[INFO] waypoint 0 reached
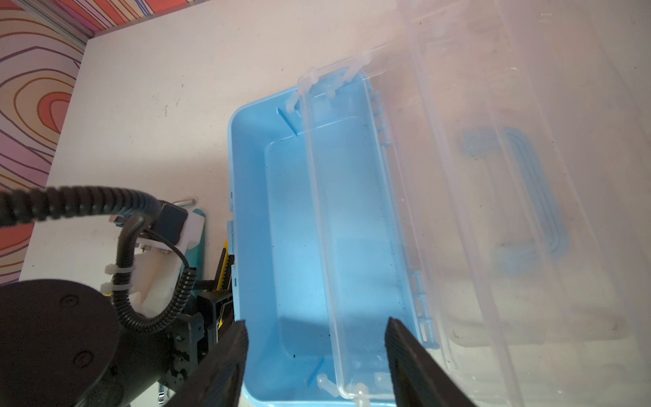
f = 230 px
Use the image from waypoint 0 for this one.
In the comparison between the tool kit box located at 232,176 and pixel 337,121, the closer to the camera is the tool kit box located at 232,176.
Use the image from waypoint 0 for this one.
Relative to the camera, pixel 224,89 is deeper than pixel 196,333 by 18.5 cm.
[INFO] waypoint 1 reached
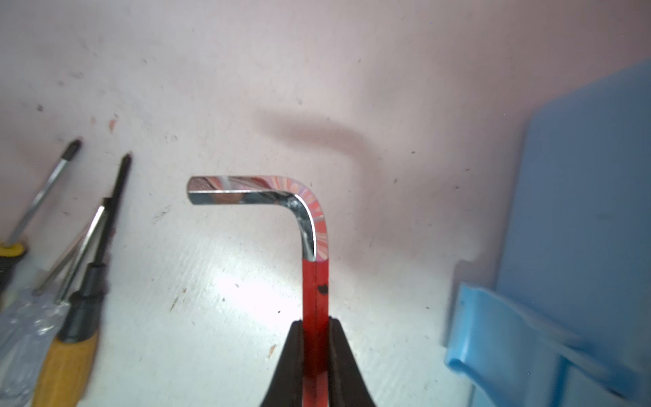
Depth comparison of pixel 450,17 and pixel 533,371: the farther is pixel 450,17.
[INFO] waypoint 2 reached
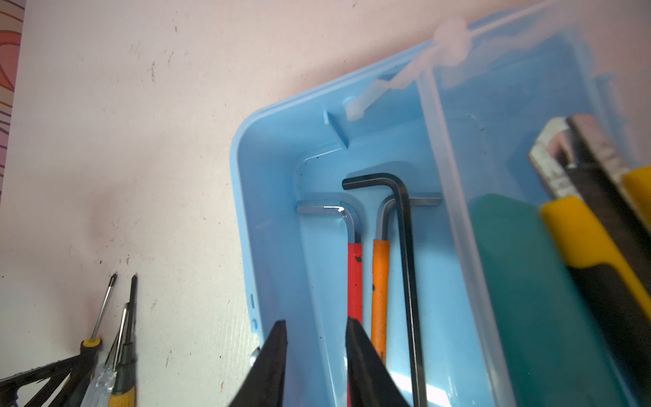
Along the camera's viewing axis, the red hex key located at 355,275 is 16.7 cm out.
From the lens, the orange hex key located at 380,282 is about 16.0 cm away.
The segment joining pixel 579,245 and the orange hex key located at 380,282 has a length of 10.6 cm.
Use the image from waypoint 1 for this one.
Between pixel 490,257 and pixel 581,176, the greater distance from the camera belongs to pixel 490,257.
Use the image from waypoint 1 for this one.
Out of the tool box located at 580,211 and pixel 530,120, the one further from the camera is pixel 530,120.
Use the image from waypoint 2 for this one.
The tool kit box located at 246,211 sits 12.6 cm from the camera.
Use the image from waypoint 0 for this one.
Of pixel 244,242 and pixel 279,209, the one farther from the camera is pixel 279,209.
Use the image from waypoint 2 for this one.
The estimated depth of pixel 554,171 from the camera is 7.3 cm.
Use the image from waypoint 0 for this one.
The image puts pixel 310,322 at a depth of 25.3 cm.
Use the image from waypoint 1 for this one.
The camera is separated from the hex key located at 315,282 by 8.4 cm.
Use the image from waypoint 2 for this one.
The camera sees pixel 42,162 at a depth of 32.3 cm.
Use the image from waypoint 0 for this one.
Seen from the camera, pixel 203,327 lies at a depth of 20.4 cm.
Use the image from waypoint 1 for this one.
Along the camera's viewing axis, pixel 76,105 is 14.0 cm out.
